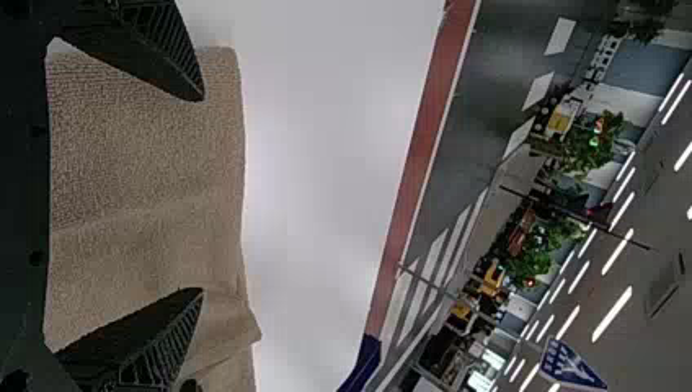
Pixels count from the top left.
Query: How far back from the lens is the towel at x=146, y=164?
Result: 0.8ft or so.
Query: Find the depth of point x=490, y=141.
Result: That's 15.8ft.
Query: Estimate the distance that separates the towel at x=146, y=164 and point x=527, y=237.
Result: Around 35.8ft.
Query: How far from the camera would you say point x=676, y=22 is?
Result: The camera is 29.7ft from point x=676, y=22.
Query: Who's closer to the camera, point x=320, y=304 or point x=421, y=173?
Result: Going with point x=320, y=304.
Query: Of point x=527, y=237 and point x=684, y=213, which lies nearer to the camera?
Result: Point x=684, y=213 is closest.
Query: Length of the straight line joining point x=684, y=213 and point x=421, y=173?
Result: Around 14.7ft, point to point.
